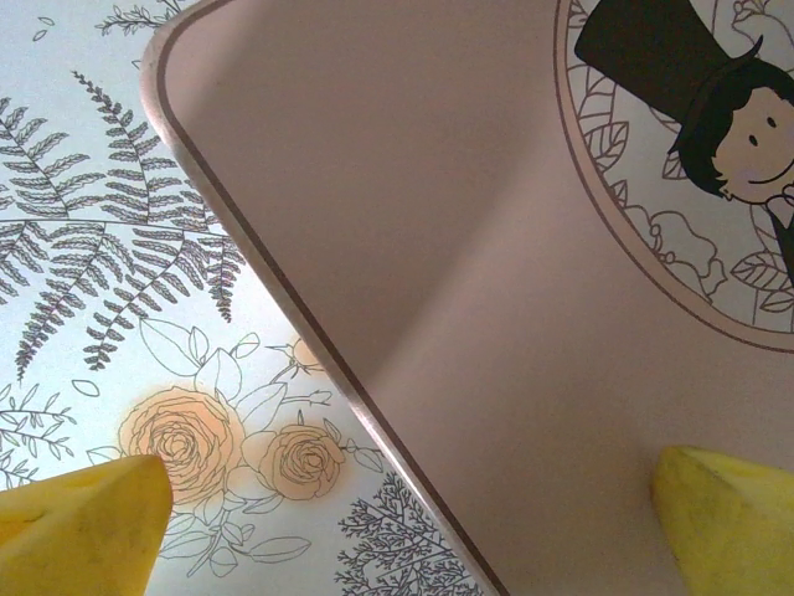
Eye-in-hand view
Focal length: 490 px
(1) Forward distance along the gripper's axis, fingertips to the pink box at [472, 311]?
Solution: 0.012 metres
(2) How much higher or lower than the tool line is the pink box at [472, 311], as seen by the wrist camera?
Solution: up 0.030 metres
